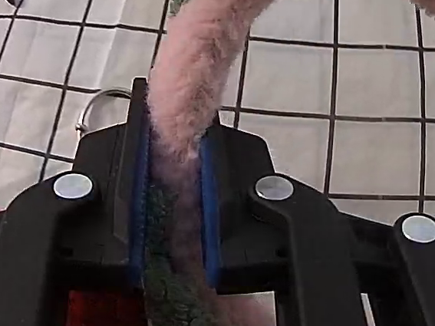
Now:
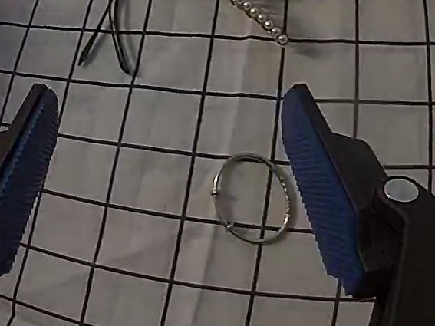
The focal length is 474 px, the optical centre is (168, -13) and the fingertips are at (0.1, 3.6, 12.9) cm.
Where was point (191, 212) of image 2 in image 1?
[56, 148]
